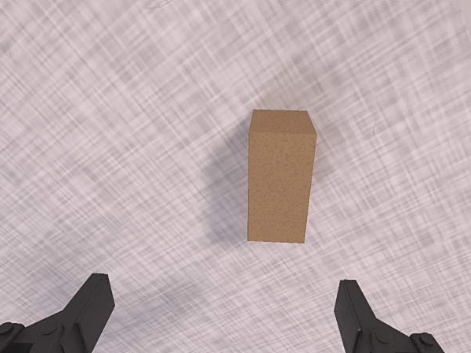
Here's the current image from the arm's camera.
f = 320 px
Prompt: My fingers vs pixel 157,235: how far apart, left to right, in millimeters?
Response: left: 84 millimeters

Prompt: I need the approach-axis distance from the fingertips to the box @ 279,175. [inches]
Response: 3.5 inches

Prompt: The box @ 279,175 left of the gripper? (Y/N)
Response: N

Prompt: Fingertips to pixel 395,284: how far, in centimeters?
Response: 25.6 centimeters

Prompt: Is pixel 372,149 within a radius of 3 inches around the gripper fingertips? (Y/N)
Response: N

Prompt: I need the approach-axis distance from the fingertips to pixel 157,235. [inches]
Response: 6.2 inches

